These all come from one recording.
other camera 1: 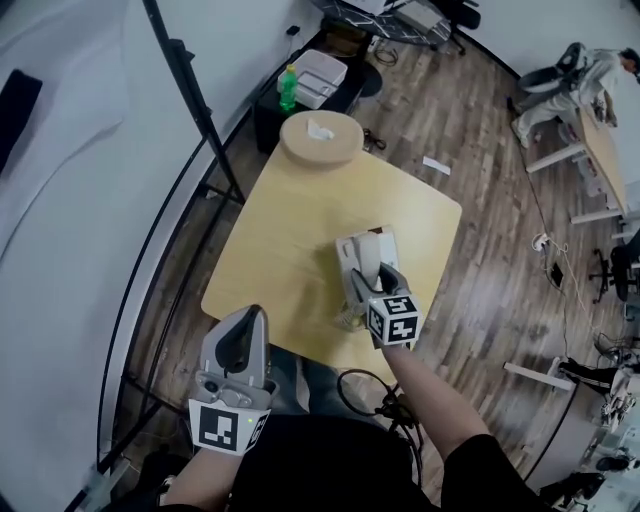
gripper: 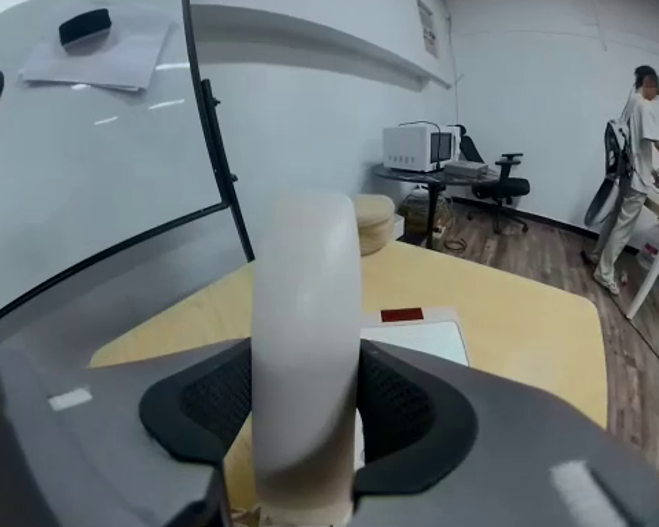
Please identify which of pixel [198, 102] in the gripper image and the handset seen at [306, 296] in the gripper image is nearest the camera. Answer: the handset seen at [306, 296] in the gripper image
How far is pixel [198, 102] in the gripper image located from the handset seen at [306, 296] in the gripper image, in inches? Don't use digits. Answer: twenty-one inches
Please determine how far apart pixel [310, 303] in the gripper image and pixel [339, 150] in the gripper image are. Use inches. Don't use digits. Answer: forty-eight inches
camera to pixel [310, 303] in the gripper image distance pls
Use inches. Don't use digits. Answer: three inches
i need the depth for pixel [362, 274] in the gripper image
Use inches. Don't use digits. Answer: fourteen inches
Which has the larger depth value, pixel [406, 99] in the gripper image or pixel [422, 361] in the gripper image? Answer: pixel [406, 99] in the gripper image
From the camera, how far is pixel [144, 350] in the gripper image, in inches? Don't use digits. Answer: ten inches
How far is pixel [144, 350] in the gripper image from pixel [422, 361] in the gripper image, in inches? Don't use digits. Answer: fifteen inches
